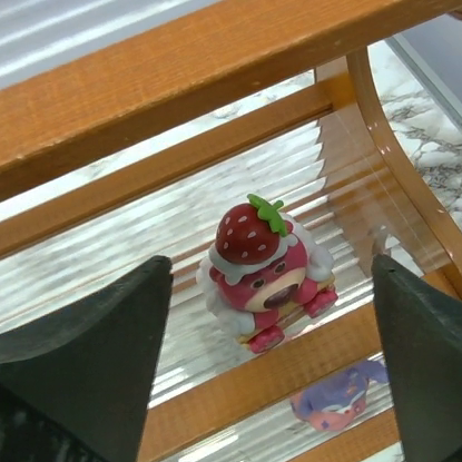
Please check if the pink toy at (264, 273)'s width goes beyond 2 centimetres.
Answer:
Yes
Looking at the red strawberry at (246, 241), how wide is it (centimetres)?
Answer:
2.0 centimetres wide.
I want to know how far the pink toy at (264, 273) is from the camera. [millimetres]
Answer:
Estimated at 157 millimetres.
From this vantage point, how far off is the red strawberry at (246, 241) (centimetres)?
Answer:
Around 14.7 centimetres.
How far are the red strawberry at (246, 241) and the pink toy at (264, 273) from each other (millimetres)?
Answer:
roughly 17 millimetres
